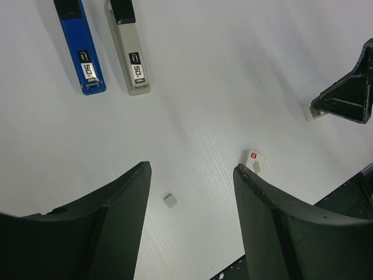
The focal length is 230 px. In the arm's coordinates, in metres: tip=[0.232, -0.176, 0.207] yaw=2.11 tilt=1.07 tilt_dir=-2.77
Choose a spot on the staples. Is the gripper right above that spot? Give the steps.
Staples: at (170, 201)
Going straight down, the gripper lands at: (155, 176)
Gap right in the picture ≈ 0.022 m
Gap up in the picture ≈ -0.037 m
Picture right, in the arm's axes = (cos(yaw), sin(yaw)) = (cos(2.11), sin(2.11)) = (-0.513, 0.858)
Picture up, in the arm's axes = (-sin(yaw), cos(yaw)) = (-0.858, -0.513)
Move = gap right × picture right + gap up × picture up = 0.022 × (-0.513, 0.858) + (-0.037) × (-0.858, -0.513) = (0.020, 0.038) m
Goal = tip + move = (0.232, -0.176) + (0.020, 0.038) = (0.252, -0.138) m
Length of the move = √(0.020² + 0.038²) = 0.043 m
Lined up (within 0.02 m)? 0.043 ≥ 0.02, so no
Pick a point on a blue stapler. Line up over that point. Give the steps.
Blue stapler: at (82, 52)
Going straight down, the gripper lands at: (155, 176)
Gap right in the picture ≈ -0.102 m
Gap up in the picture ≈ 0.152 m
Picture right, in the arm's axes = (cos(yaw), sin(yaw)) = (cos(2.11), sin(2.11)) = (-0.513, 0.858)
Picture up, in the arm's axes = (-sin(yaw), cos(yaw)) = (-0.858, -0.513)
Move = gap right × picture right + gap up × picture up = -0.102 × (-0.513, 0.858) + 0.152 × (-0.858, -0.513) = (-0.078, -0.165) m
Goal = tip + move = (0.232, -0.176) + (-0.078, -0.165) = (0.154, -0.341) m
Length of the move = √((-0.078)² + (-0.165)²) = 0.183 m
Lined up to begin with (within 0.02 m)? 0.183 ≥ 0.02, so no
